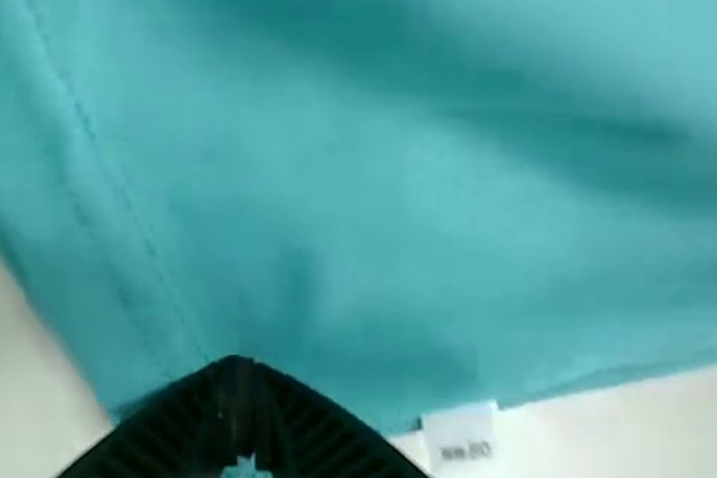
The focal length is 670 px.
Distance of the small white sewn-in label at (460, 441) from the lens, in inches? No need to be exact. Somewhere near 5 inches.
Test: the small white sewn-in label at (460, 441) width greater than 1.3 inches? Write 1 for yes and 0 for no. 0
